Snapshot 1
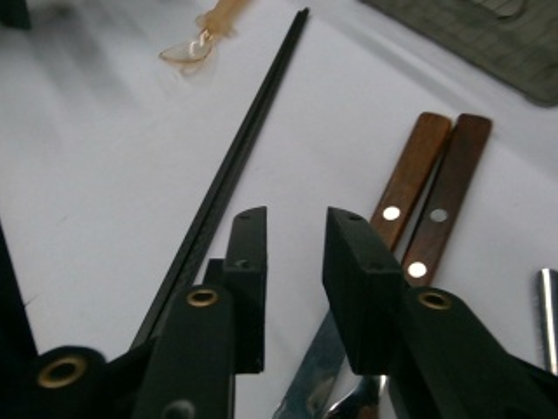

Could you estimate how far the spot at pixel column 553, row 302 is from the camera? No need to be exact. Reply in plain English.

147 millimetres.

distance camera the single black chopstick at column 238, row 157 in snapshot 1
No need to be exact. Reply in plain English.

Maybe 201 millimetres.

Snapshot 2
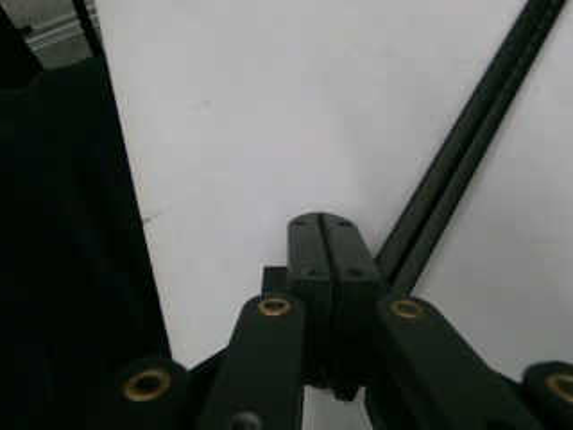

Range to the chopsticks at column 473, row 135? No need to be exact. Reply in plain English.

That's 116 millimetres.

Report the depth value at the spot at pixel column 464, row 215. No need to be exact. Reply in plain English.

Approximately 112 millimetres.

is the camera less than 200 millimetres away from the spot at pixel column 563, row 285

Yes

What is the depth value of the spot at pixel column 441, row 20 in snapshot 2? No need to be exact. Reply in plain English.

Looks like 134 millimetres.

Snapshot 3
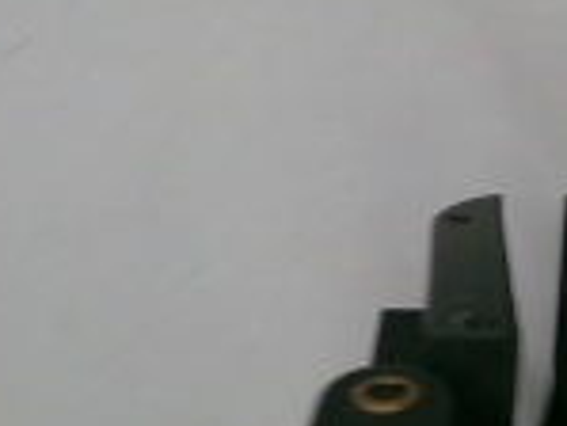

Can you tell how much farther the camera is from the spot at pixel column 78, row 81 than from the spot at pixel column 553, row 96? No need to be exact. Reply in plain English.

Estimated 31 millimetres.

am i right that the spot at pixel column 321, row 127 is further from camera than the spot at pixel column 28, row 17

No

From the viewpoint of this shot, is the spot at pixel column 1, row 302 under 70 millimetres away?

No

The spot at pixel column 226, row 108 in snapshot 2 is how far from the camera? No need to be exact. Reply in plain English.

Roughly 134 millimetres from the viewpoint.

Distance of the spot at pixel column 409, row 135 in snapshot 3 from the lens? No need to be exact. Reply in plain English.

The camera is 142 millimetres from the spot at pixel column 409, row 135 in snapshot 3.

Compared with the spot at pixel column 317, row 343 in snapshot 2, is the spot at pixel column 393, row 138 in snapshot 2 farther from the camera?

Yes

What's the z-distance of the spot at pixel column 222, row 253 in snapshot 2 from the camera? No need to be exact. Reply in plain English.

Maybe 118 millimetres.

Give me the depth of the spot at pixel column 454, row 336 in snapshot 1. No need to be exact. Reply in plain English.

63 millimetres.

